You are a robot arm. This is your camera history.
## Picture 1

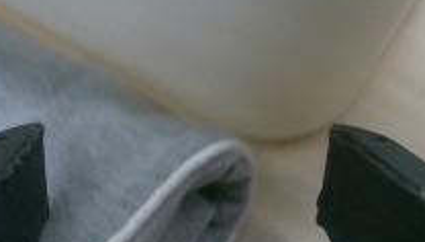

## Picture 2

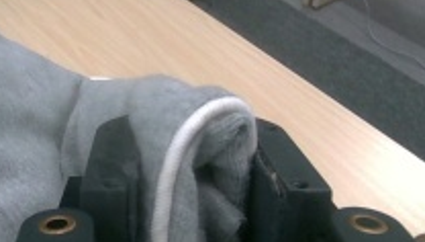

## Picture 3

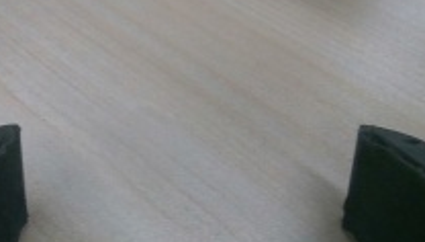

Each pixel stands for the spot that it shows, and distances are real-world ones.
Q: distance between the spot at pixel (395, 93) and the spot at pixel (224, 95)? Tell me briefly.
Close to 4.7 centimeters.
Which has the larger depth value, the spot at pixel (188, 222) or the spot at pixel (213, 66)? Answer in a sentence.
That would be the spot at pixel (213, 66).
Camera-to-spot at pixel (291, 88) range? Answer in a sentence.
The depth is 12.8 centimeters.
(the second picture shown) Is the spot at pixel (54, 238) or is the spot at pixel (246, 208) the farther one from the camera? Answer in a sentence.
The farther one is the spot at pixel (246, 208).
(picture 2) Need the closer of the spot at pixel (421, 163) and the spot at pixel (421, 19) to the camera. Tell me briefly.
the spot at pixel (421, 163)
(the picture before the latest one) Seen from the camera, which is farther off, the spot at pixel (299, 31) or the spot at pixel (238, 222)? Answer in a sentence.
It's the spot at pixel (299, 31).
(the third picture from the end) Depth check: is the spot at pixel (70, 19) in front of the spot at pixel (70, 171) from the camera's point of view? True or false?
false
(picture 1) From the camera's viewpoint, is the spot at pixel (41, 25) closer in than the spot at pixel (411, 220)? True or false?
false
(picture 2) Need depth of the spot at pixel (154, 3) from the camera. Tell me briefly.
Roughly 55.8 centimeters.
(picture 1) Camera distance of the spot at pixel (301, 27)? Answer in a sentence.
I'd say 10.2 centimeters.
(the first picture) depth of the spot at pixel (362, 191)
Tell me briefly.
Looks like 8.8 centimeters.
